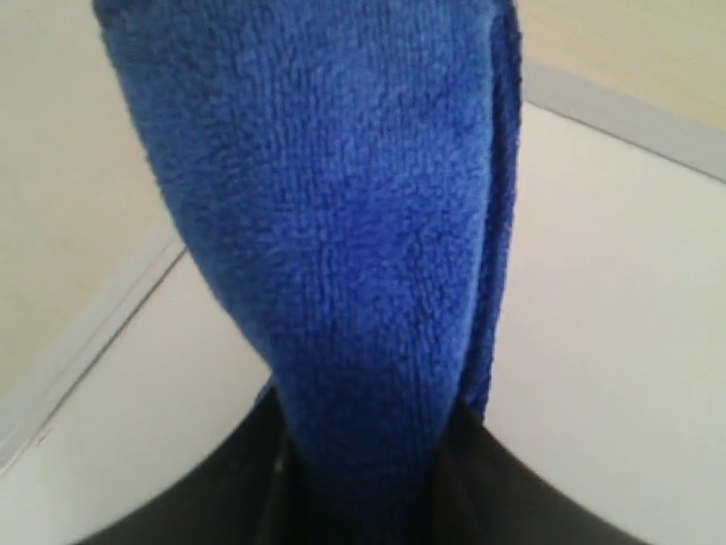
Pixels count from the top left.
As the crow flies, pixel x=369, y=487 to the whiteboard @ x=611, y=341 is 8.9 centimeters.
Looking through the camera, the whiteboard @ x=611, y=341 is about 14.6 centimeters away.
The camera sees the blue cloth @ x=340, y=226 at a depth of 7.7 centimeters.
